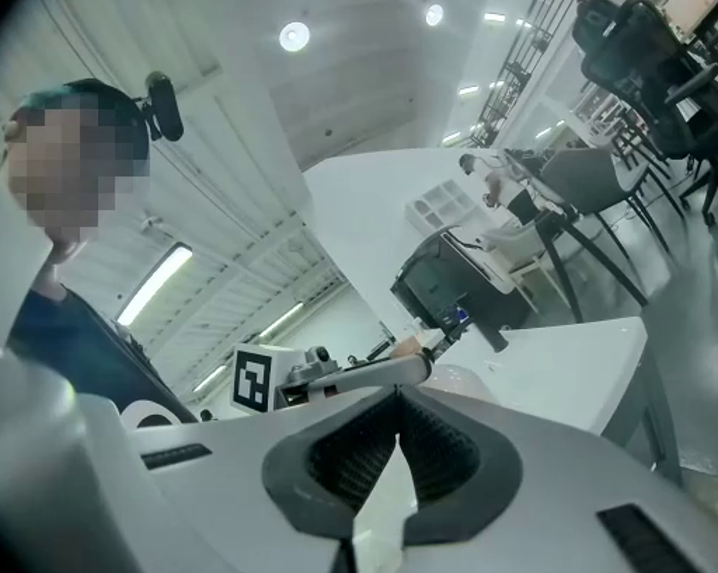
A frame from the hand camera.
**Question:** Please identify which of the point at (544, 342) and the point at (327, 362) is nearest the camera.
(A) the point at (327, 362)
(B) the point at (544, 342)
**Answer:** (A)

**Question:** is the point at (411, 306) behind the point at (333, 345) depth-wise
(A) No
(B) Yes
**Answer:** (A)

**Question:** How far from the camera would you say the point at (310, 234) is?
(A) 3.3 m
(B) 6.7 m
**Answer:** (A)

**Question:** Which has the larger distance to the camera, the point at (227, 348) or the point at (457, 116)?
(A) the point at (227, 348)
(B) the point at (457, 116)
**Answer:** (B)

